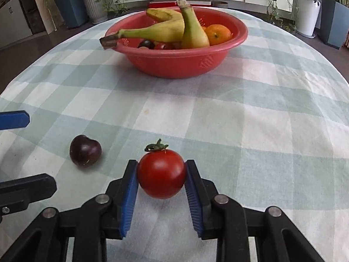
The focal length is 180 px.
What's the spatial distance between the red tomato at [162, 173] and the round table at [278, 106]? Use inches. 6 inches
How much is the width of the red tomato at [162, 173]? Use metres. 0.03 metres
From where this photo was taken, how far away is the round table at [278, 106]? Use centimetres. 17 centimetres
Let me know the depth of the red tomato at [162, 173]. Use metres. 0.10 metres
